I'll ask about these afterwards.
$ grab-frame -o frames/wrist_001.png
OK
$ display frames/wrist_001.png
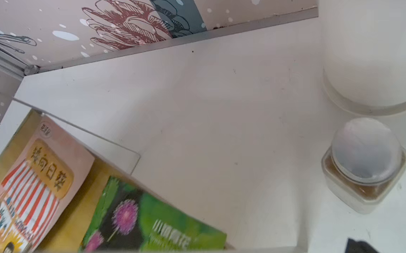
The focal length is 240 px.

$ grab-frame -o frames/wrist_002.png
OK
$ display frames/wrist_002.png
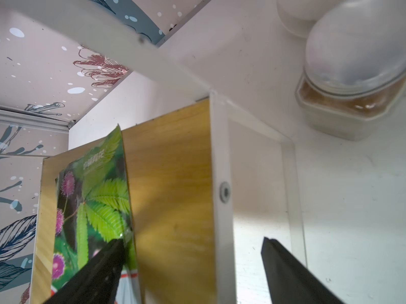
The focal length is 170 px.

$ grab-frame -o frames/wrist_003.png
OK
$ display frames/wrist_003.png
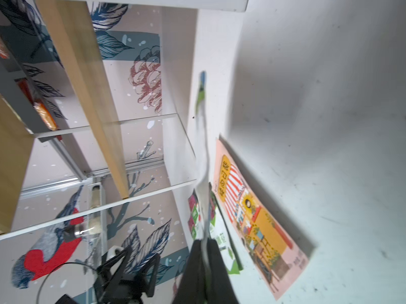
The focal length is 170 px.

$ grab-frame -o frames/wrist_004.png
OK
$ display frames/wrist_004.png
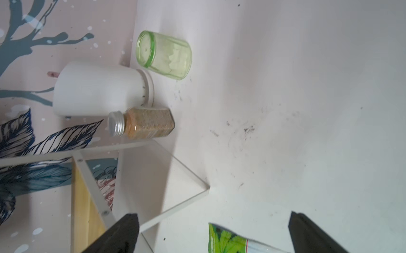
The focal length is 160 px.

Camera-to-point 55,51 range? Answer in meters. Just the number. 0.439
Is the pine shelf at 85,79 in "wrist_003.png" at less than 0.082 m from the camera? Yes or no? No.
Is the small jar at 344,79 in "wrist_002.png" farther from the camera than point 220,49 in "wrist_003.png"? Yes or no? No.
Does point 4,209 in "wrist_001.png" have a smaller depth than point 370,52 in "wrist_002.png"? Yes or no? No.
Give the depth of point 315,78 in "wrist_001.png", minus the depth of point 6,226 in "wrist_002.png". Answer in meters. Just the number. -0.237
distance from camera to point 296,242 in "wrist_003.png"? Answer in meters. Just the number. 0.157
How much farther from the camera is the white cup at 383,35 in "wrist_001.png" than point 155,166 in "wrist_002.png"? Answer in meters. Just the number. 0.064
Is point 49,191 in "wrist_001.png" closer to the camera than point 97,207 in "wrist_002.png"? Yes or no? No.
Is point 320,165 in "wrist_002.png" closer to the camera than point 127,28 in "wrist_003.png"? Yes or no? Yes.
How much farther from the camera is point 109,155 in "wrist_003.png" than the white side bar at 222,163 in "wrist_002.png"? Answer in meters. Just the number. 0.159
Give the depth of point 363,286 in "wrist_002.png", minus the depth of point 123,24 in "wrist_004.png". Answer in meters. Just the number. -0.342
